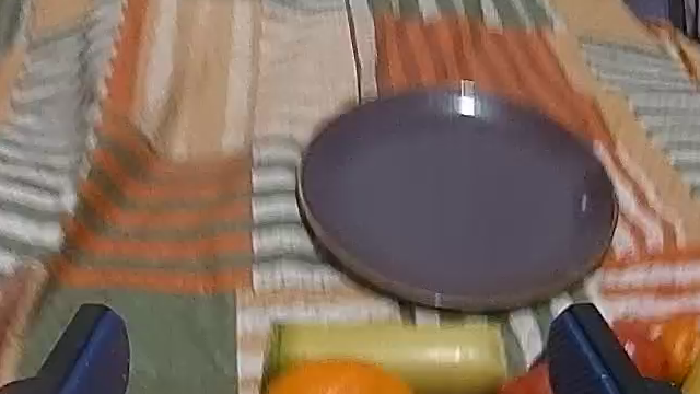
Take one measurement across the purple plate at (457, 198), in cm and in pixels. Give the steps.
True size ≈ 19.2 cm
Opposite edges: (305, 146), (606, 254)
Apparent size = sqrt((606 - 305)^2 + (254 - 146)^2) = 320 px
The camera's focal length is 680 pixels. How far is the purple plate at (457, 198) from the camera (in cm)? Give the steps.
Distance = focal length * true size / apparent size = 680 * 19.2 / 320 = 40.8 cm
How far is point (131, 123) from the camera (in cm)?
40.7
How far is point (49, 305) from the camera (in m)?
0.31
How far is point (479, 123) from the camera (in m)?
0.46
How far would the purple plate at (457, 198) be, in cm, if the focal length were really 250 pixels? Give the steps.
Distance = focal length * true size / apparent size = 250 * 19.2 / 320 = 15.0 cm
